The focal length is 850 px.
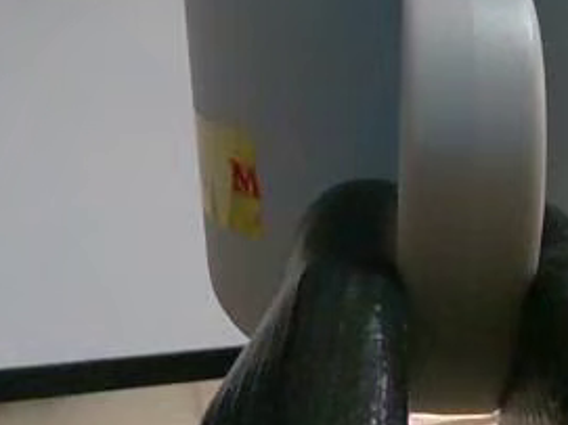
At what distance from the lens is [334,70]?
104 mm

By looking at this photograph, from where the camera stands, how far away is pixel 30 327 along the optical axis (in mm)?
311

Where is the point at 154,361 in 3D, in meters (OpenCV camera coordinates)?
(-0.045, 0.052, 0.305)

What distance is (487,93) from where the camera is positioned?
71mm

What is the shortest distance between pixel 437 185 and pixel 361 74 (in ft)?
0.110

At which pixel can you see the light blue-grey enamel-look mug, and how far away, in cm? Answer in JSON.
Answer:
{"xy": [426, 72], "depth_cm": 7.3}

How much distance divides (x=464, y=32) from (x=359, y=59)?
0.027 m

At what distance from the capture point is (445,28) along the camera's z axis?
0.247 ft

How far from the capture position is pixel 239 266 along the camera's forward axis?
138 mm

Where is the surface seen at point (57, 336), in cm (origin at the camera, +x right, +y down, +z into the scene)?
(-7.8, 4.3, 30.7)

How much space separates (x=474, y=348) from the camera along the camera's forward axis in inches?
3.08

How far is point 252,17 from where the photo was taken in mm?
111

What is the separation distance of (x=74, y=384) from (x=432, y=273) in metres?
0.247

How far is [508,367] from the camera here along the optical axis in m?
0.080

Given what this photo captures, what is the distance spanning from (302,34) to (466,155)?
0.040 m
